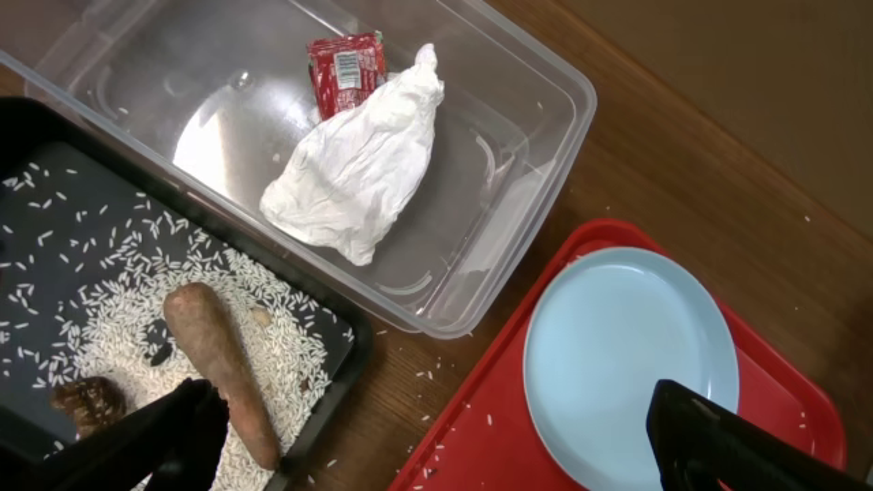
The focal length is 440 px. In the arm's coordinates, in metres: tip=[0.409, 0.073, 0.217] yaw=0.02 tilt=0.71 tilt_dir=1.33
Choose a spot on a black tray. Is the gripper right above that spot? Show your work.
Black tray: pixel (347, 340)
Where the gripper would land: (366, 364)
Error right in the picture ≈ -0.014 m
Error up in the picture ≈ 0.016 m
Picture right, in the arm's axes = (cos(yaw), sin(yaw)) = (cos(0.02), sin(0.02)) = (1.000, 0.020)
Picture up, in the arm's axes = (-sin(yaw), cos(yaw)) = (-0.020, 1.000)
Move = error right * picture right + error up * picture up = -0.014 * (1.000, 0.020) + 0.016 * (-0.020, 1.000) = (-0.014, 0.016) m
Target = tip + move = (0.409, 0.073) + (-0.014, 0.016) = (0.395, 0.089) m
Distance to move = sqrt((-0.014)^2 + 0.016^2) = 0.021 m
Lined up (within 0.02 m)? 0.021 >= 0.02, so no
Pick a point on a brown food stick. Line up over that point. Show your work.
Brown food stick: pixel (218, 362)
Where the gripper would land: (366, 364)
Error right in the picture ≈ -0.090 m
Error up in the picture ≈ 0.002 m
Picture right, in the arm's axes = (cos(yaw), sin(yaw)) = (cos(0.02), sin(0.02)) = (1.000, 0.020)
Picture up, in the arm's axes = (-sin(yaw), cos(yaw)) = (-0.020, 1.000)
Move = error right * picture right + error up * picture up = -0.090 * (1.000, 0.020) + 0.002 * (-0.020, 1.000) = (-0.090, 0.000) m
Target = tip + move = (0.409, 0.073) + (-0.090, 0.000) = (0.319, 0.073) m
Distance to move = sqrt((-0.090)^2 + 0.000^2) = 0.090 m
Lined up before moving (within 0.02 m)? 0.090 >= 0.02, so no
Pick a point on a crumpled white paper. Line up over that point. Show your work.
Crumpled white paper: pixel (363, 156)
Where the gripper would land: (366, 364)
Error right in the picture ≈ -0.010 m
Error up in the picture ≈ 0.137 m
Picture right, in the arm's axes = (cos(yaw), sin(yaw)) = (cos(0.02), sin(0.02)) = (1.000, 0.020)
Picture up, in the arm's axes = (-sin(yaw), cos(yaw)) = (-0.020, 1.000)
Move = error right * picture right + error up * picture up = -0.010 * (1.000, 0.020) + 0.137 * (-0.020, 1.000) = (-0.013, 0.137) m
Target = tip + move = (0.409, 0.073) + (-0.013, 0.137) = (0.396, 0.210) m
Distance to move = sqrt((-0.013)^2 + 0.137^2) = 0.138 m
Lined up before moving (within 0.02 m)? 0.138 >= 0.02, so no
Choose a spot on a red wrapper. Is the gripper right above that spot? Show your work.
Red wrapper: pixel (345, 71)
Where the gripper would land: (366, 364)
Error right in the picture ≈ -0.026 m
Error up in the picture ≈ 0.204 m
Picture right, in the arm's axes = (cos(yaw), sin(yaw)) = (cos(0.02), sin(0.02)) = (1.000, 0.020)
Picture up, in the arm's axes = (-sin(yaw), cos(yaw)) = (-0.020, 1.000)
Move = error right * picture right + error up * picture up = -0.026 * (1.000, 0.020) + 0.204 * (-0.020, 1.000) = (-0.030, 0.203) m
Target = tip + move = (0.409, 0.073) + (-0.030, 0.203) = (0.379, 0.276) m
Distance to move = sqrt((-0.030)^2 + 0.203^2) = 0.205 m
Lined up (within 0.02 m)? 0.205 >= 0.02, so no
